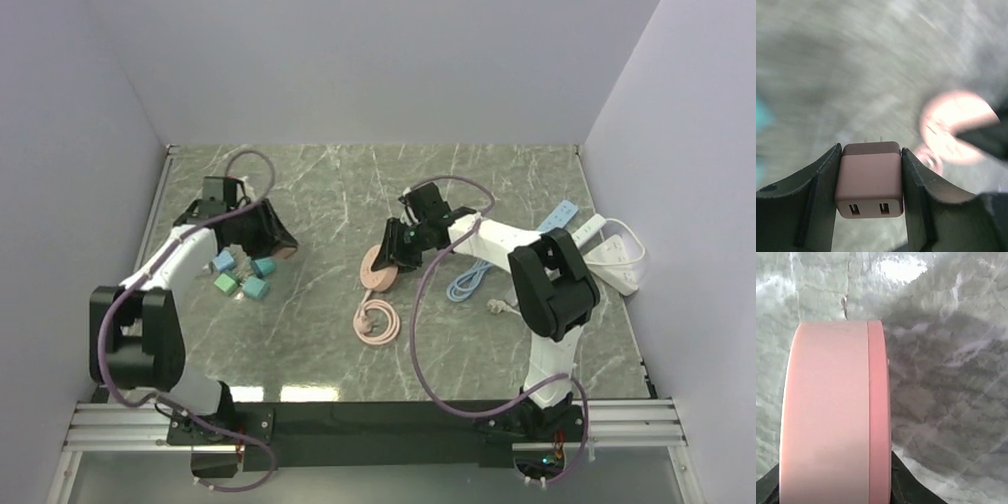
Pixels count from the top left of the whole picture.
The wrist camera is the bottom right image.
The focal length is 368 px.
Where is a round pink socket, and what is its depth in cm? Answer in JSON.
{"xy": [831, 470], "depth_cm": 9.0}
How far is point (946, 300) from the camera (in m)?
0.140
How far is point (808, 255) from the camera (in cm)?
17.4
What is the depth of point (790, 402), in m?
0.095
